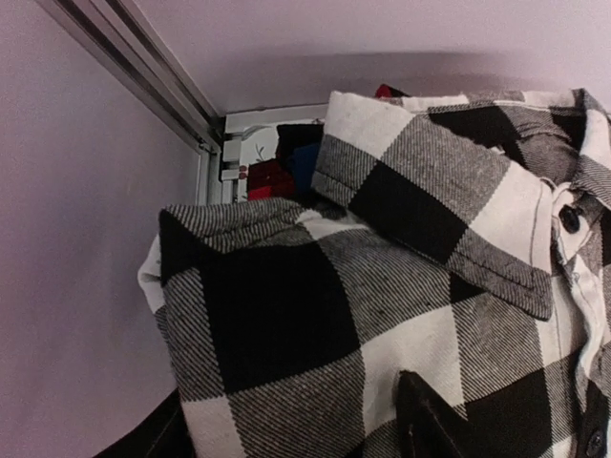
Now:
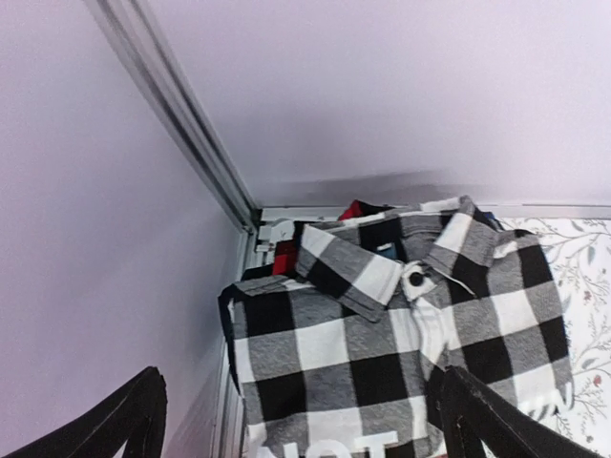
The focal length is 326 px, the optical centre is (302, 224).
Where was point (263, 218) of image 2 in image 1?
[227, 130]
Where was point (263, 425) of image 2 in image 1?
out of view
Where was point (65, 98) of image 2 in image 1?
out of view
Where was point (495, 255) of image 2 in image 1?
out of view
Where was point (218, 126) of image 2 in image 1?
out of view
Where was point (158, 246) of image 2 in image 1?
[43, 209]
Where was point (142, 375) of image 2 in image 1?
on the gripper
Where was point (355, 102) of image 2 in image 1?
out of view
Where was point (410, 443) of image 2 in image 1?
out of view
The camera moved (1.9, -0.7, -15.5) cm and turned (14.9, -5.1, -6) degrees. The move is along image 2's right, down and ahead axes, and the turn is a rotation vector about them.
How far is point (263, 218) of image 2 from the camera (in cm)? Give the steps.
Same point in image 1: (227, 130)
Lens distortion: small
Without the rotation = (227, 130) rotated by (-14.9, 5.1, 6) degrees = (265, 213)
Disparity in y = 213 − 218 = -5 px, too small to triangulate
Depth ≈ 46.9 cm
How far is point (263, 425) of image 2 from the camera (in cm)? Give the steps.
Same point in image 1: out of view, so can't triangulate
Depth ≈ 21.1 cm
